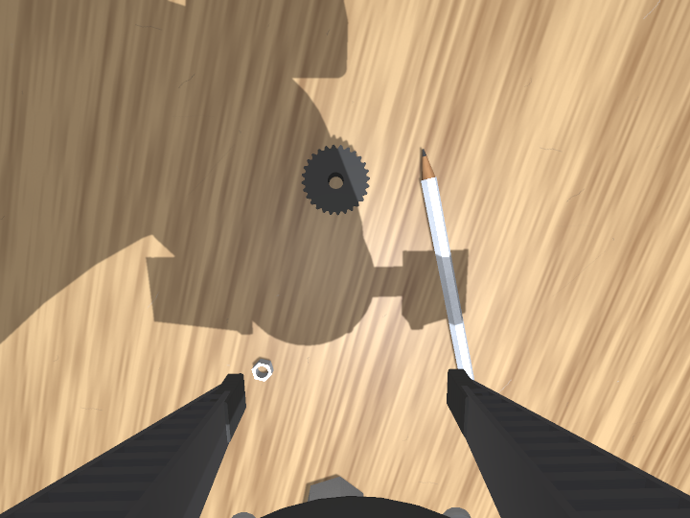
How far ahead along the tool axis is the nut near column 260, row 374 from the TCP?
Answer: 0.045 meters.
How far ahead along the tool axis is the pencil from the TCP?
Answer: 0.041 meters.
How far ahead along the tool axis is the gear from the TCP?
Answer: 0.024 meters.
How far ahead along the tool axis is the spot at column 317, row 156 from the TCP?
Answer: 0.024 meters.
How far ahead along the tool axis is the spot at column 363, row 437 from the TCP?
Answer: 0.048 meters.
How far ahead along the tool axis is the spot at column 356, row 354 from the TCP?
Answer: 0.048 meters.
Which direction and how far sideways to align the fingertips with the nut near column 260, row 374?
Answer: 0.046 meters left.
